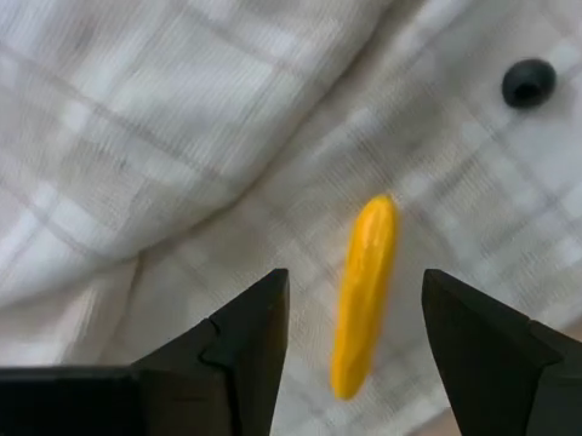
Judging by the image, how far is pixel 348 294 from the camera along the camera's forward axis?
122 millimetres

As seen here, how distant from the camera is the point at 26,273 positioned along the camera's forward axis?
0.125 metres

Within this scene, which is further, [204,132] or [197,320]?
[197,320]

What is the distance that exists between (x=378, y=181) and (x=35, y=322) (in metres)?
0.116

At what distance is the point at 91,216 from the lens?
0.122 metres

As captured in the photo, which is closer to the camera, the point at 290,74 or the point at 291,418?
the point at 290,74

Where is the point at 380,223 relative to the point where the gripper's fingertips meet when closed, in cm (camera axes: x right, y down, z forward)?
(0.7, -1.8, 1.2)

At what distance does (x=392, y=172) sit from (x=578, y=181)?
60 mm

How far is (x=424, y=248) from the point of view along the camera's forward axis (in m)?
0.130

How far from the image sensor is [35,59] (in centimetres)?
12.3

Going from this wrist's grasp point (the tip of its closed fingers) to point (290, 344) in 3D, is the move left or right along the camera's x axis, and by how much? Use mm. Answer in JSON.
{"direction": "left", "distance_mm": 20}

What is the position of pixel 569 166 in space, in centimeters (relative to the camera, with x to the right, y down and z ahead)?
(9.0, -1.7, 11.9)

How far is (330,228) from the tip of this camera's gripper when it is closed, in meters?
0.030

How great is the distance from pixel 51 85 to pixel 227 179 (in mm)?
59

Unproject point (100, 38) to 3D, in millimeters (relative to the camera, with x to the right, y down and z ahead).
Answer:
(-56, -53, 121)

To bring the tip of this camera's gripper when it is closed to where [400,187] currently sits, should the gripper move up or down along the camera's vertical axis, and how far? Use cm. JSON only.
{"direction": "up", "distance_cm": 3.1}

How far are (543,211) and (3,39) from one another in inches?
6.91

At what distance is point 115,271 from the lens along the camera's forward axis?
127mm

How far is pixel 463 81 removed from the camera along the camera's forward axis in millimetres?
124

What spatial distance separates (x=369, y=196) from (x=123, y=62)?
85 mm

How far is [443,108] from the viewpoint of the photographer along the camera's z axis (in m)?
0.126

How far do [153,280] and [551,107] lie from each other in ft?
0.461

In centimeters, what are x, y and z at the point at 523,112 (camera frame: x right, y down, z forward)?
(7.6, -3.5, 12.1)

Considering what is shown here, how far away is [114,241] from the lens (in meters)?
0.122
